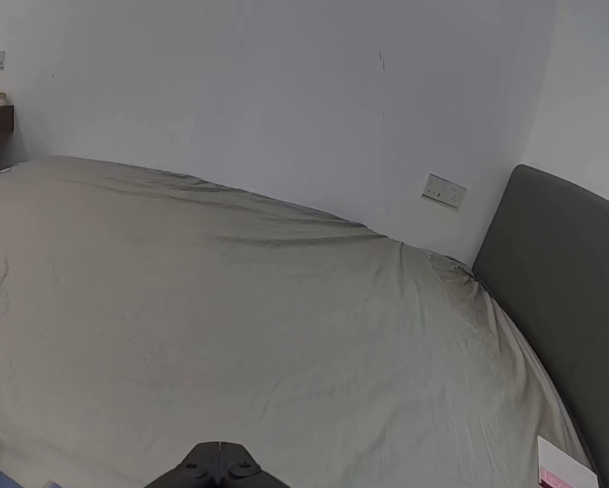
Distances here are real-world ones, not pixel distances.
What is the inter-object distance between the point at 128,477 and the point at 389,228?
1.297 meters

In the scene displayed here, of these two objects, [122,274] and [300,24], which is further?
[300,24]

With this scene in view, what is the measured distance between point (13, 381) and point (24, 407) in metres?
0.049

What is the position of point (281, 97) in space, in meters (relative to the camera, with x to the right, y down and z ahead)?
(-0.065, -0.555, 1.229)

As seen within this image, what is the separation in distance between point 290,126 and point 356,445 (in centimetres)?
112.6

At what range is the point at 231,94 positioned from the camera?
4.002ft

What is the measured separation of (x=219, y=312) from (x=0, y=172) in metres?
1.154

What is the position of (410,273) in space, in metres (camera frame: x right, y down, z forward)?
(0.347, 0.087, 1.082)

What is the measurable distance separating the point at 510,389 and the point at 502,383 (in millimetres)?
25

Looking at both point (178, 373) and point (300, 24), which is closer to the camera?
point (178, 373)

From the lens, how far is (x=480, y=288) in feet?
3.988

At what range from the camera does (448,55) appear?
1150 millimetres

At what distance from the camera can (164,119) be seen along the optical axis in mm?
1247

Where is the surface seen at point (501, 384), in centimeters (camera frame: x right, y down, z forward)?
(47.5, 29.4, 67.1)

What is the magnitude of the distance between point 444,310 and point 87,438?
2.990ft

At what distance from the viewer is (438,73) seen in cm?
117.8

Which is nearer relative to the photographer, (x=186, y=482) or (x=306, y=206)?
(x=186, y=482)

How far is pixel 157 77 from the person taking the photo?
1.183 metres

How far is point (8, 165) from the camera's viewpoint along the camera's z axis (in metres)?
1.280

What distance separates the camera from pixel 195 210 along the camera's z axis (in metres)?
1.011

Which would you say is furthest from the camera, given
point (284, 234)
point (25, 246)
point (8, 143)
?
point (8, 143)

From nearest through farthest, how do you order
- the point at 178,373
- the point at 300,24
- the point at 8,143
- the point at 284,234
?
the point at 178,373 → the point at 284,234 → the point at 300,24 → the point at 8,143

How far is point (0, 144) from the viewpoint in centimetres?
122.8
